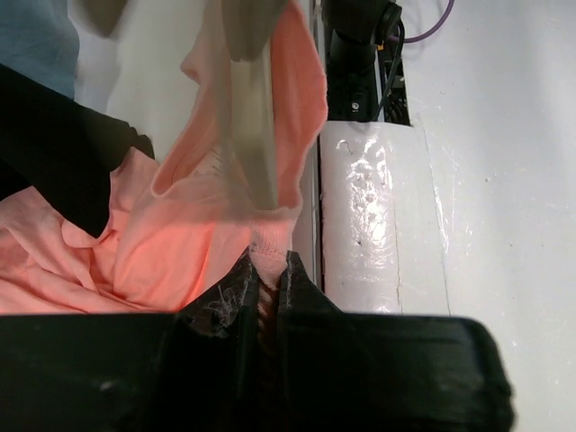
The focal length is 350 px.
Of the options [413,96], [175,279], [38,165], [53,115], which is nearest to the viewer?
[38,165]

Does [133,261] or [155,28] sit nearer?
[133,261]

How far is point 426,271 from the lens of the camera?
0.428 metres

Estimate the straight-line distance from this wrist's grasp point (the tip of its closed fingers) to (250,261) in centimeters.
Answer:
2.4

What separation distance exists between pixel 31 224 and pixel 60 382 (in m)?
0.443

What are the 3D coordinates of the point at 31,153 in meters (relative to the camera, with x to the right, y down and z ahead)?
(-0.199, -0.051, 0.271)

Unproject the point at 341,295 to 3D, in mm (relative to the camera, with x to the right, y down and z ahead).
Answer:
(63, 89, 413)

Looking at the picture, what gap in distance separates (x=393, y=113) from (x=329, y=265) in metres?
0.240

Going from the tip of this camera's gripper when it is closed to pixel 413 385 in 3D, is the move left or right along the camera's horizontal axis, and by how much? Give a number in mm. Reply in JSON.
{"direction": "right", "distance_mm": 17}

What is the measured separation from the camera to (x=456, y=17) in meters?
0.551

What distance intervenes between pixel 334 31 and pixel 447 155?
0.734 ft

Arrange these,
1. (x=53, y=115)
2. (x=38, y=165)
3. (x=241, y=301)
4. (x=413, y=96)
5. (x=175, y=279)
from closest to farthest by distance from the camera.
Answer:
(x=241, y=301)
(x=38, y=165)
(x=53, y=115)
(x=175, y=279)
(x=413, y=96)

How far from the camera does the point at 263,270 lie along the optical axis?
117 mm

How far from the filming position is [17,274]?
407 mm

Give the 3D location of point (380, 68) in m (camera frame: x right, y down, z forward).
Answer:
(0.136, -0.222, 0.519)

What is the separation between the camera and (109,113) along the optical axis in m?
0.487

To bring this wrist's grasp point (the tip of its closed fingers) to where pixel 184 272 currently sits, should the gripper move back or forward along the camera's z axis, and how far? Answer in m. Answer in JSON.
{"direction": "forward", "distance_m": 0.220}

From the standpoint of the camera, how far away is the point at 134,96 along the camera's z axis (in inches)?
19.54

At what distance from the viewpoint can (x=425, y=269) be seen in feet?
1.405

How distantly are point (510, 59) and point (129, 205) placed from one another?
584 millimetres

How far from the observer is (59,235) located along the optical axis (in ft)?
1.288

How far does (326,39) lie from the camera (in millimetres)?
516

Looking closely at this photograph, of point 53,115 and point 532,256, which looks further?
point 532,256

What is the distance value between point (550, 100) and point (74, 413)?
65.4 centimetres

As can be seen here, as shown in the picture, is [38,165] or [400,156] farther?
[400,156]

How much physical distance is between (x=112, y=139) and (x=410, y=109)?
395mm

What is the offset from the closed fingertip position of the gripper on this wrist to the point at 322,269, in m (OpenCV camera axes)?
(0.048, 0.044, 0.278)
